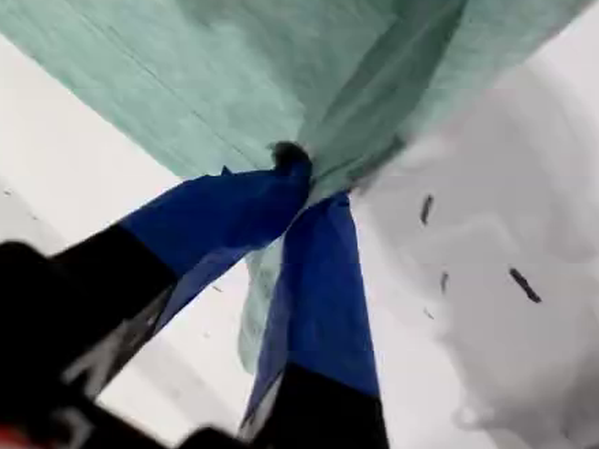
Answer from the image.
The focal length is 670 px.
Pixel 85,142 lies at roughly 23.2 centimetres from the camera.
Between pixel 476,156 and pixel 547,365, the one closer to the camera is pixel 476,156.
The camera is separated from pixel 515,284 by 21.7 centimetres.
